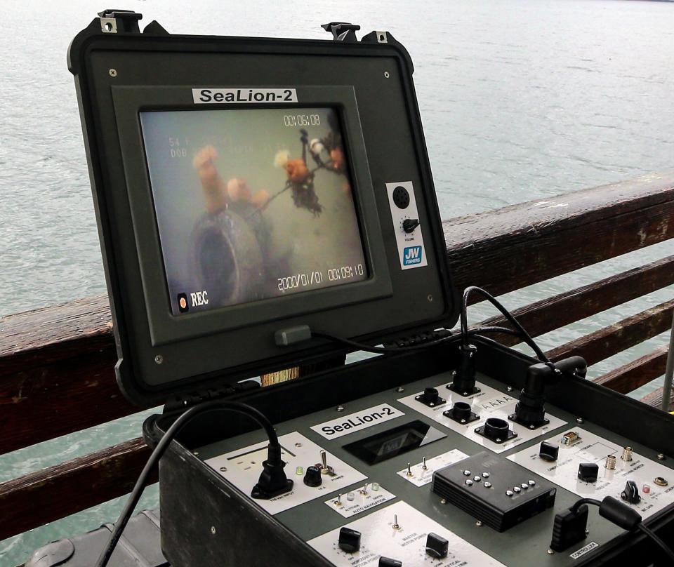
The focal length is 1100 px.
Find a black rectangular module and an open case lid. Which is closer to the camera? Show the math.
Black rectangular module: at (494, 490), depth ≈ 142.0 cm
Open case lid: at (256, 198), depth ≈ 161.7 cm
Depths: 142.0 < 161.7
Closer: black rectangular module
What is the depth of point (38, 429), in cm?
173.5
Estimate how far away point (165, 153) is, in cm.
154.3
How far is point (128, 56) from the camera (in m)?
1.53
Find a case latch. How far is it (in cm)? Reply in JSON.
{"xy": [119, 21], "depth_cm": 152.7}
